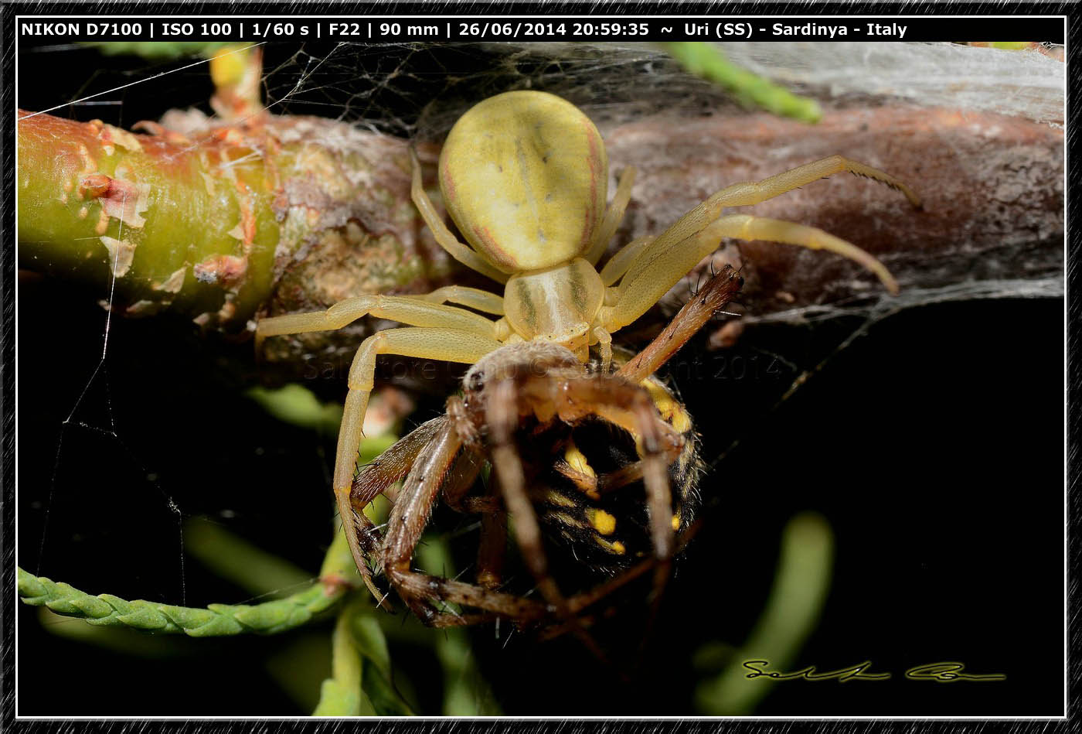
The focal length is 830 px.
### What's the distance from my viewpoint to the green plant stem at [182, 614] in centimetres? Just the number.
2.6

